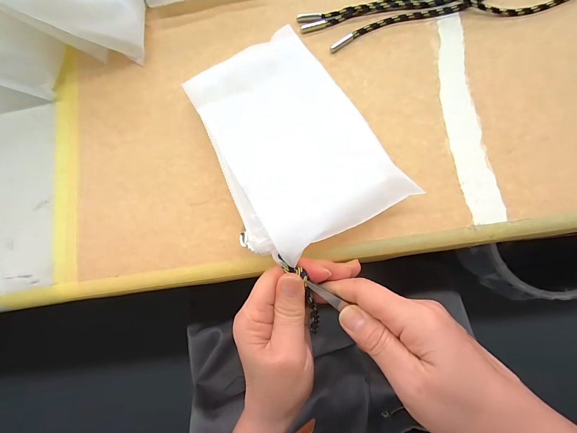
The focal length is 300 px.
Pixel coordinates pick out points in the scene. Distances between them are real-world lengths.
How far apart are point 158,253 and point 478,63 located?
1.110 feet

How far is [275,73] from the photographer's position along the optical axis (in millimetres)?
268

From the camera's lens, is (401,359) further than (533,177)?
No

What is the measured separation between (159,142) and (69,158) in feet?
0.301

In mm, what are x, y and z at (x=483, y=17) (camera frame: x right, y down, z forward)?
(183, -187, 284)

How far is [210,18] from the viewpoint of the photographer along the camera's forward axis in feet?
1.015

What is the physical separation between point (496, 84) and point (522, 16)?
72 millimetres

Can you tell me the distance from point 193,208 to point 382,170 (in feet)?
0.545

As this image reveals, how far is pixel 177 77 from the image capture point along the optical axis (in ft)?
0.985

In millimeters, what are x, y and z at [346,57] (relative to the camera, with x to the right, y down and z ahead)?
(56, -154, 291)

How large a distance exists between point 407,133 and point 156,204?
239 millimetres

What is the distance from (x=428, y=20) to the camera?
289mm

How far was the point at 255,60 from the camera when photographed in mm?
275

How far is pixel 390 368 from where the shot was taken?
7.49 inches

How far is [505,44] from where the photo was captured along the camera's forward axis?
0.280 metres

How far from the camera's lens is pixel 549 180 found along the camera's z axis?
258 mm

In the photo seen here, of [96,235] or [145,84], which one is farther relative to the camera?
[145,84]

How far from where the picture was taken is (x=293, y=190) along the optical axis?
228 millimetres

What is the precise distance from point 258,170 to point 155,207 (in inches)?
4.40

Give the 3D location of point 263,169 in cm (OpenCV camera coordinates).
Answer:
(-2.0, -3.7, 23.7)

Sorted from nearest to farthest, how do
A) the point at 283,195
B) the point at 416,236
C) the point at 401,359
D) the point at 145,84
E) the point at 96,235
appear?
1. the point at 401,359
2. the point at 283,195
3. the point at 416,236
4. the point at 96,235
5. the point at 145,84

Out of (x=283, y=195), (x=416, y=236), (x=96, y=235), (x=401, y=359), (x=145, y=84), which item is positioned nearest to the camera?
(x=401, y=359)

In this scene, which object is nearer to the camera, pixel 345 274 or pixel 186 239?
pixel 345 274
